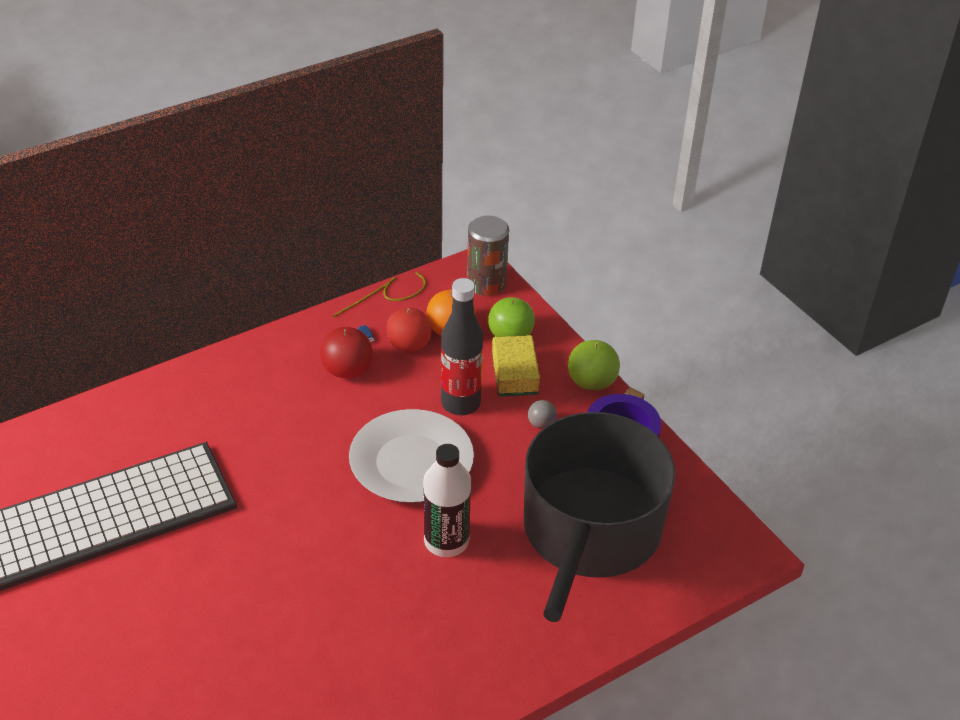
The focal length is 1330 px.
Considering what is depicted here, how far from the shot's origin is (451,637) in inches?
66.95

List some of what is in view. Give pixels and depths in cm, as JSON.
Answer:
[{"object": "can", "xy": [488, 254], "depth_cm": 211.6}, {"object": "bottle", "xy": [461, 353], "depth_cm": 189.6}]

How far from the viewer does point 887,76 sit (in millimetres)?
2757

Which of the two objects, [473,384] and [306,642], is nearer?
[306,642]

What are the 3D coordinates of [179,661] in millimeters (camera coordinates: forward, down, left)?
(1665, 379, 377)

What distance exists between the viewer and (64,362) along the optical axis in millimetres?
2166

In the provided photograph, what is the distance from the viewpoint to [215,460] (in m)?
1.891

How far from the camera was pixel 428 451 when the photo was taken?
6.317ft

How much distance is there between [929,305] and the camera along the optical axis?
3210 mm

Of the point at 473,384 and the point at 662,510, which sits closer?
the point at 662,510

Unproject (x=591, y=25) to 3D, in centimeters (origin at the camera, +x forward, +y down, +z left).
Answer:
(426.0, -107.5, -35.8)

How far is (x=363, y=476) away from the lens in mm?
1873

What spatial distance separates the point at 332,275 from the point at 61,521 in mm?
750

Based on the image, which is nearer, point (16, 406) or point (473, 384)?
point (473, 384)

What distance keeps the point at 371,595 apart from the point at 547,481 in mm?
311

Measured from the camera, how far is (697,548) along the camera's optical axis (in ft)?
5.953

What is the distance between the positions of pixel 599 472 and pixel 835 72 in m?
1.393

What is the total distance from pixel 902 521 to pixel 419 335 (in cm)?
130.4
